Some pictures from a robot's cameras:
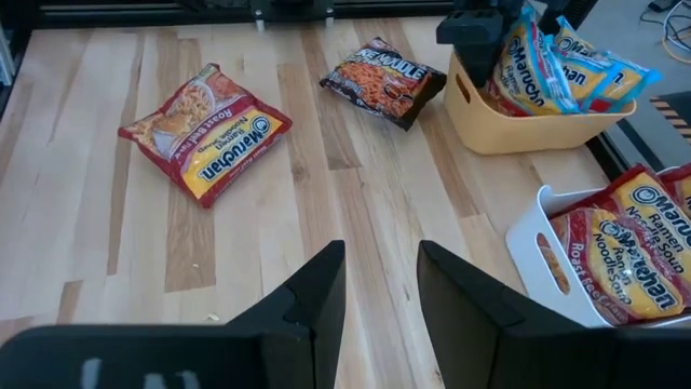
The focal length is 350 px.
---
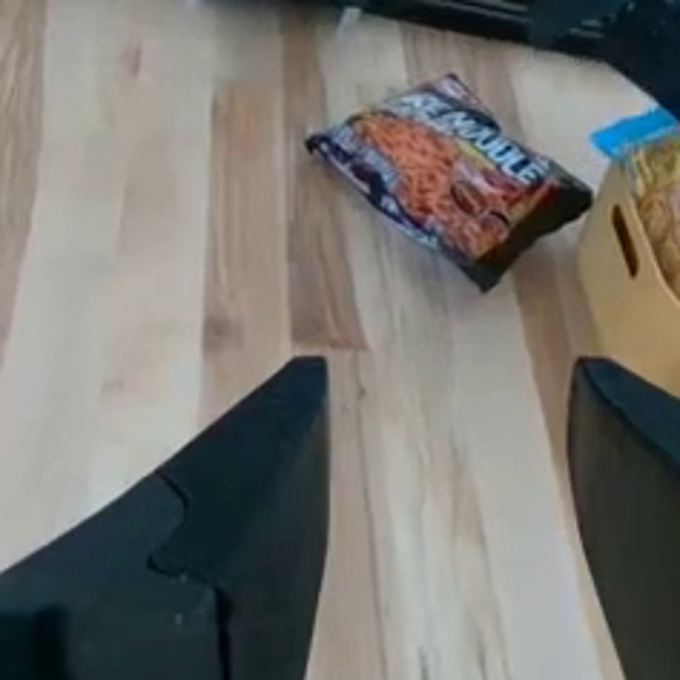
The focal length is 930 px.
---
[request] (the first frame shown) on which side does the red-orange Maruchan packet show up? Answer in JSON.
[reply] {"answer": "left"}
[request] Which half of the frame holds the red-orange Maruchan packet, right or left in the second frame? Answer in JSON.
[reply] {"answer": "right"}
